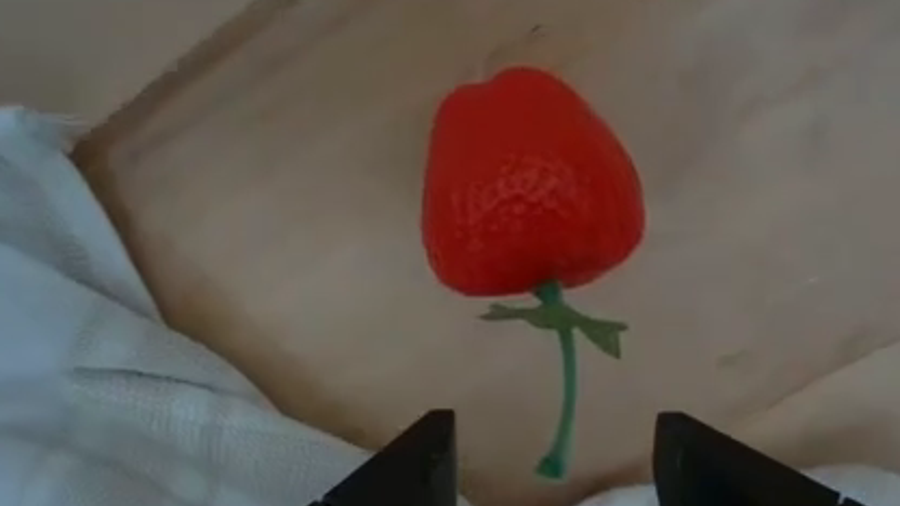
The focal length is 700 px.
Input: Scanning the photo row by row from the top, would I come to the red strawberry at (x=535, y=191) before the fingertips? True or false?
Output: true
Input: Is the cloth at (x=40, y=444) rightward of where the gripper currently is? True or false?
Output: false
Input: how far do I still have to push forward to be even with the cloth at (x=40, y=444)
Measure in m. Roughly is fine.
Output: 0.03 m
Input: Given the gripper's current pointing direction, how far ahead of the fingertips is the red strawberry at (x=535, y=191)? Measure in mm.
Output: 16 mm
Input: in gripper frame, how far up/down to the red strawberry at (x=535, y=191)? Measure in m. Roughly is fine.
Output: 0.04 m up
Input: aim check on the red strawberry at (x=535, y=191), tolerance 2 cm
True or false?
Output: false
